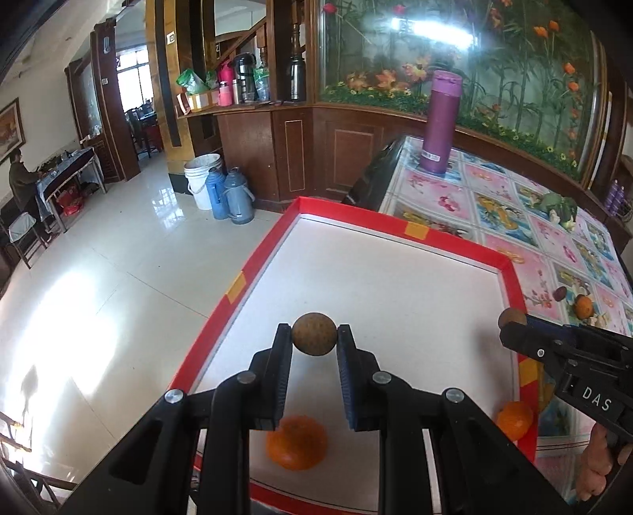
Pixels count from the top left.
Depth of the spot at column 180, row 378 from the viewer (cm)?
12.8 cm.

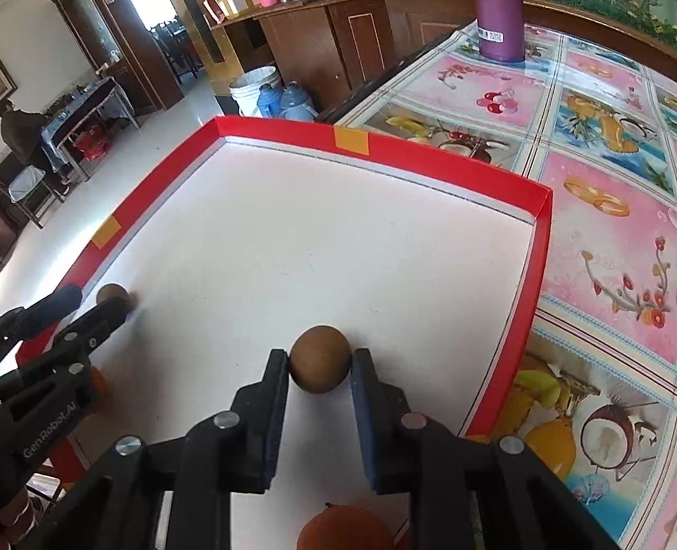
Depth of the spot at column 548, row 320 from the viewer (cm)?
13.4 cm.

